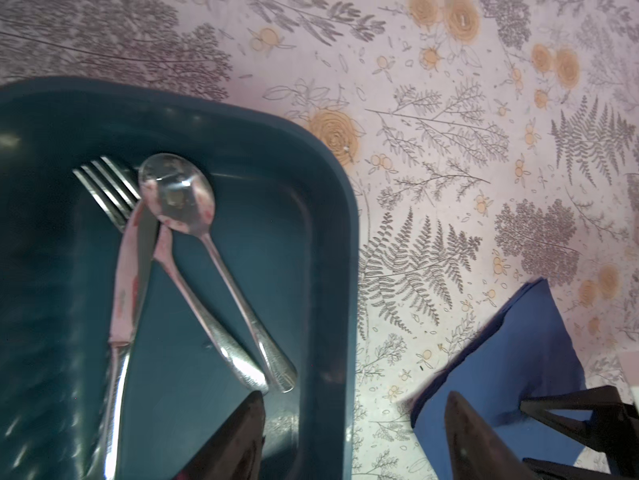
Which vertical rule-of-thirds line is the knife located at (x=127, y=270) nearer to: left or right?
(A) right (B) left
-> B
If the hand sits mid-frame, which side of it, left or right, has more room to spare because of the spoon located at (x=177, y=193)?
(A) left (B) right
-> B
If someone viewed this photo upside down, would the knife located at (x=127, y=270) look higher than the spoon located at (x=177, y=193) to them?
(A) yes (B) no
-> A
